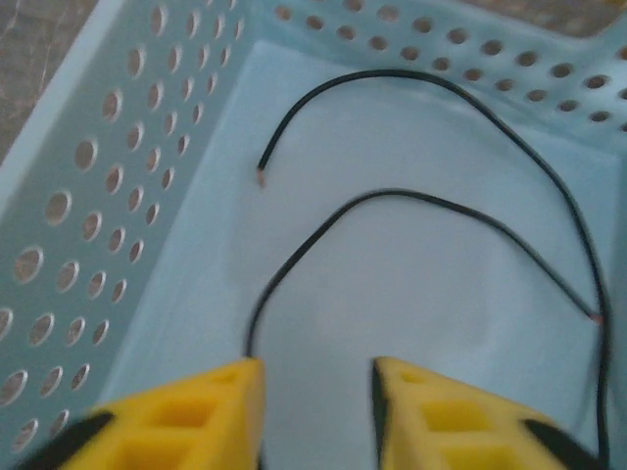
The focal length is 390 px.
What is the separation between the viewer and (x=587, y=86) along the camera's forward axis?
0.516 feet

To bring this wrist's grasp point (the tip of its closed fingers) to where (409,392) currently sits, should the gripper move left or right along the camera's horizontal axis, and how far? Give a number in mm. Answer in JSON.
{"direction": "right", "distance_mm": 18}

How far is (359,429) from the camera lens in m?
0.148

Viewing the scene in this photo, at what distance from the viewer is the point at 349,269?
0.163m

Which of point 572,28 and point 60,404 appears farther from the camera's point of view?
point 572,28

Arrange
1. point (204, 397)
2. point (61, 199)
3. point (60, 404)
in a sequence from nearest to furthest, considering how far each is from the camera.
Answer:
point (204, 397) < point (61, 199) < point (60, 404)

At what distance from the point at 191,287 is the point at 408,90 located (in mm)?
134

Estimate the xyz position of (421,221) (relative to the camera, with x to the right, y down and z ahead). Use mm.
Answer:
(50, -6, 170)

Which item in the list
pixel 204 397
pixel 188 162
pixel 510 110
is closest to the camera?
pixel 204 397

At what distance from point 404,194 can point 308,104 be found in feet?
0.201

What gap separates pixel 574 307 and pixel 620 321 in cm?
1.7

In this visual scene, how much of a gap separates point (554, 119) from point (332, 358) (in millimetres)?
147

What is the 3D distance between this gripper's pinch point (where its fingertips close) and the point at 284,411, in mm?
64

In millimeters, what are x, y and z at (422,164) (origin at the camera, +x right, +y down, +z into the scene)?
(52, -33, 177)

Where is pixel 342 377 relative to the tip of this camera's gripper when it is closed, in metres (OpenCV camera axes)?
(0.012, 0.021, 0.058)

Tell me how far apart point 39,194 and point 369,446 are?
0.137m

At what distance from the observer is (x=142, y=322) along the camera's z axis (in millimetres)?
150

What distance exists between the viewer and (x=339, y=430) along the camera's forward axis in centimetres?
14.7

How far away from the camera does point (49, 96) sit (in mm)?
85

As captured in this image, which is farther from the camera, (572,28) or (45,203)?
(572,28)

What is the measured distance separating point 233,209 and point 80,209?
0.230 ft

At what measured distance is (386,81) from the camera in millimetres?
185

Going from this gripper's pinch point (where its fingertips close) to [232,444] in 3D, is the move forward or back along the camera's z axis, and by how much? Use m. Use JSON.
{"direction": "back", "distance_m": 0.019}

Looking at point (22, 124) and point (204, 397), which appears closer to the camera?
point (204, 397)

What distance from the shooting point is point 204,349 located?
150 millimetres

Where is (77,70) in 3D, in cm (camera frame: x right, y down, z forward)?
(-5.3, -3.8, 8.7)

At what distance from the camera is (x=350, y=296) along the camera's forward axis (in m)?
0.160
